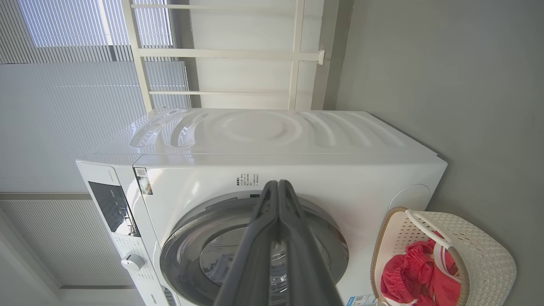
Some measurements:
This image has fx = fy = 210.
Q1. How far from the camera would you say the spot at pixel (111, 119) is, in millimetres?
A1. 1207

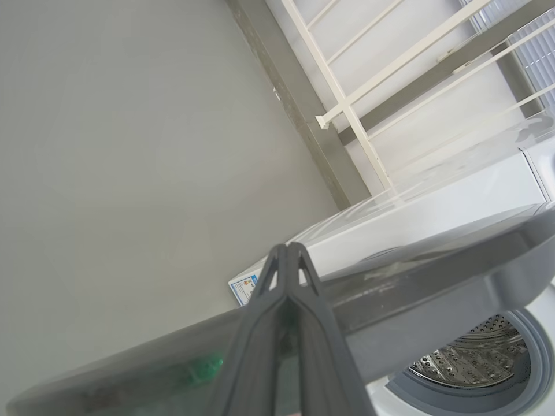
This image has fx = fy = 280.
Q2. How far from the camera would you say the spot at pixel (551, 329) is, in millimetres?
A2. 350

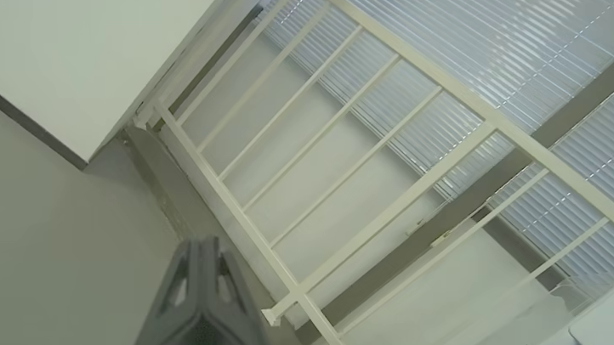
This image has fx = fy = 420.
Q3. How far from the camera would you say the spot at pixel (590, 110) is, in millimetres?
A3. 1071

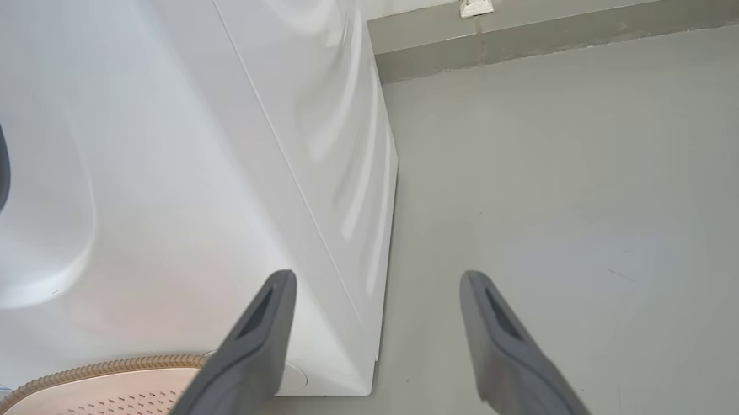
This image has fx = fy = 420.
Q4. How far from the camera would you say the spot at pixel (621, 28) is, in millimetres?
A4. 816

